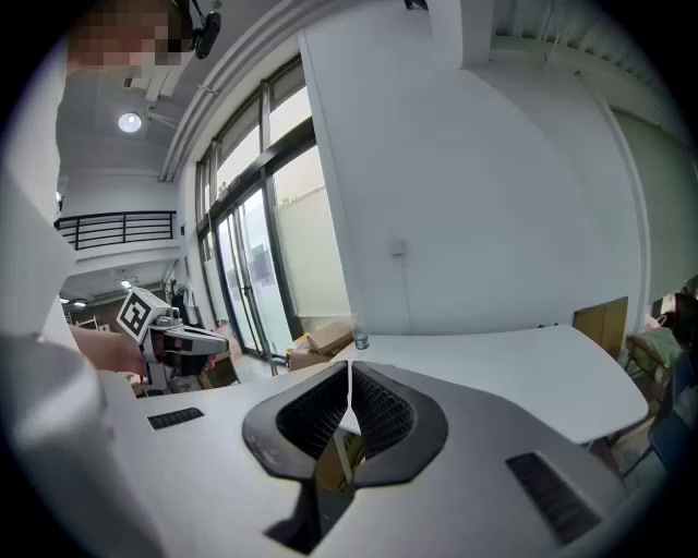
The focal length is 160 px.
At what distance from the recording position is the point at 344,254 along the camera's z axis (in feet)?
3.38

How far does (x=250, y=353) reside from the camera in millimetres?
2399

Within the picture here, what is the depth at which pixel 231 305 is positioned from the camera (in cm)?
242.0

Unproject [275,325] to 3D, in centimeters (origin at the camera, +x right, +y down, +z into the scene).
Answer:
(-97.0, 56.0, 197.0)

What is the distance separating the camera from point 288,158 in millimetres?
1499

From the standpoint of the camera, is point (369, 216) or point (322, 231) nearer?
point (369, 216)

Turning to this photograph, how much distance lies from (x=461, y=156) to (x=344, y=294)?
50.45 inches

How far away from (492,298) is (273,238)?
192.4 cm

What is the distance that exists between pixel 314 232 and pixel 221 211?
193.2 cm

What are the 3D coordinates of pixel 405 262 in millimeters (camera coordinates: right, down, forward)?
(300, -108, 892)

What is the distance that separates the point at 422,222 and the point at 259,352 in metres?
2.66

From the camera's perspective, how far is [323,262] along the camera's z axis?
148.3 centimetres

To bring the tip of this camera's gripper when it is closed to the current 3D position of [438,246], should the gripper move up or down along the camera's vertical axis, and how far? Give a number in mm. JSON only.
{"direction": "up", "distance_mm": 236}

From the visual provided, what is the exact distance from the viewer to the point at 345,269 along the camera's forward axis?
3.415ft

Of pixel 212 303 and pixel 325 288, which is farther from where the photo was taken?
pixel 212 303

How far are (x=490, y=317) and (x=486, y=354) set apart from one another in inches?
12.73

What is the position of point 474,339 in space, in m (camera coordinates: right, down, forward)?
(0.567, 0.266, 0.634)

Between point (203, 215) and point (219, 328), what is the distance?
225.4cm

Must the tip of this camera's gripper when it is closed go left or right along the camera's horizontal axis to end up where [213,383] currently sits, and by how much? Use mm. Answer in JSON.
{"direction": "left", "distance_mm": 710}

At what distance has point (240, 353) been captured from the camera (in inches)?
95.62

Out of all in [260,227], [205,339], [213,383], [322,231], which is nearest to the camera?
[205,339]

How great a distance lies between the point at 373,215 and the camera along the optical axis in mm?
921

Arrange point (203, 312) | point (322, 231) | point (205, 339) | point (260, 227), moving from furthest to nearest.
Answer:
1. point (203, 312)
2. point (260, 227)
3. point (322, 231)
4. point (205, 339)

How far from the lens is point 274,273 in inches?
69.43

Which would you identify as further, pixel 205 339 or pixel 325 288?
pixel 325 288

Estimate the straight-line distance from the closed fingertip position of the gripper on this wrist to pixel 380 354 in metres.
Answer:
0.71

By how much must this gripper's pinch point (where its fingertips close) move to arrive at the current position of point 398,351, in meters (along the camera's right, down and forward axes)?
(0.230, 0.277, 0.624)
